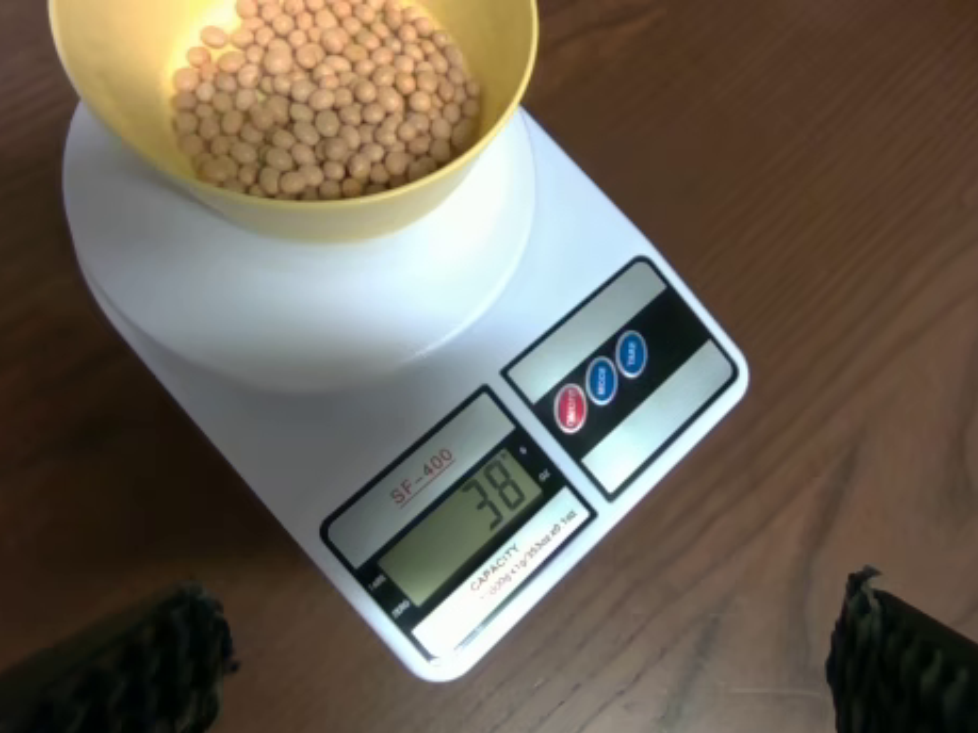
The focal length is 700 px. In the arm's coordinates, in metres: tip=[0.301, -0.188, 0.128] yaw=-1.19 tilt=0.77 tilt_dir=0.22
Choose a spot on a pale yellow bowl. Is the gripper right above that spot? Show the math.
Pale yellow bowl: pixel (126, 41)
Going straight down, the gripper lands at: (472, 612)
Gap right in the image ~ -0.101 m
Gap up in the image ~ 0.145 m
Image right, in the arm's axes = (cos(yaw), sin(yaw)) = (cos(-1.19), sin(-1.19)) = (0.372, -0.928)
Image up, in the arm's axes = (-sin(yaw), cos(yaw)) = (0.928, 0.372)
Move = gap right * image right + gap up * image up = -0.101 * (0.372, -0.928) + 0.145 * (0.928, 0.372) = (0.097, 0.148) m
Target = tip + move = (0.301, -0.188) + (0.097, 0.148) = (0.398, -0.040) m
Length of the move = sqrt(0.097**2 + 0.148**2) = 0.177 m
Lined up (within 0.02 m)? 0.177 >= 0.02, so no
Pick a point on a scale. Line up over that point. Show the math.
Scale: pixel (452, 380)
Going straight down, the gripper lands at: (472, 612)
Gap right in the image ~ -0.009 m
Gap up in the image ~ 0.069 m
Image right, in the arm's axes = (cos(yaw), sin(yaw)) = (cos(-1.19), sin(-1.19)) = (0.372, -0.928)
Image up, in the arm's axes = (-sin(yaw), cos(yaw)) = (0.928, 0.372)
Move = gap right * image right + gap up * image up = -0.009 * (0.372, -0.928) + 0.069 * (0.928, 0.372) = (0.061, 0.034) m
Target = tip + move = (0.301, -0.188) + (0.061, 0.034) = (0.362, -0.154) m
Length of the move = sqrt(0.061**2 + 0.034**2) = 0.070 m
Already lined up (within 0.02 m)? 0.070 >= 0.02, so no
